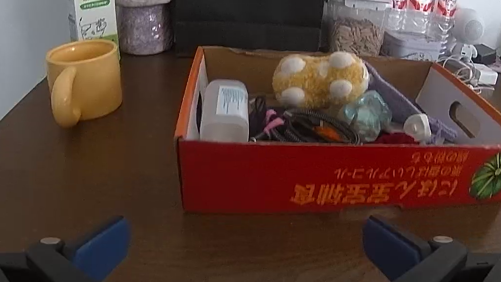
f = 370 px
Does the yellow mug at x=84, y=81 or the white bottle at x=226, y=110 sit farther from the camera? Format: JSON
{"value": "yellow mug"}
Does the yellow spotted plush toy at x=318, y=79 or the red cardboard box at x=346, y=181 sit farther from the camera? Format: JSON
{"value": "yellow spotted plush toy"}
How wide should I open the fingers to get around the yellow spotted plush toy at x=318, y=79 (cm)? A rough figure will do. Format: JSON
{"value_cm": 6}
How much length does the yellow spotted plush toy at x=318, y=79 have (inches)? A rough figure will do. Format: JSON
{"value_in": 4}
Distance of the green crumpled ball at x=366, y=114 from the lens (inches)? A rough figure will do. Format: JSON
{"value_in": 15}
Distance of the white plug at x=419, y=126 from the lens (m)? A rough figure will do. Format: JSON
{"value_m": 0.34}
